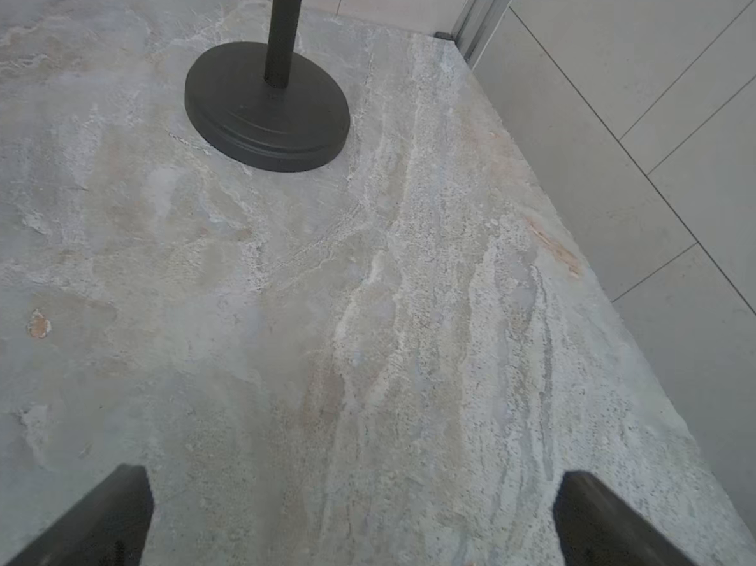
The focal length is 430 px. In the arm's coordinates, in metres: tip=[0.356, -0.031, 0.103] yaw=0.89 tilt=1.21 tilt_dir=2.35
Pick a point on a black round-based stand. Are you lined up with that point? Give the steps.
Black round-based stand: at (268, 111)
Spot straight below the gripper: (288, 549)
Error right in the image ≈ -0.041 m
Error up in the image ≈ 0.218 m
Image right, in the arm's axes = (cos(yaw), sin(yaw)) = (cos(0.89), sin(0.89)) = (0.629, 0.777)
Image up, in the arm's axes = (-sin(yaw), cos(yaw)) = (-0.777, 0.629)
Move = error right × image right + error up × image up = -0.041 × (0.629, 0.777) + 0.218 × (-0.777, 0.629) = (-0.195, 0.105) m
Target = tip + move = (0.356, -0.031) + (-0.195, 0.105) = (0.161, 0.074) m
Distance to move = √((-0.195)² + 0.105²) = 0.221 m
Lined up (within 0.02 m)? 0.221 ≥ 0.02, so no
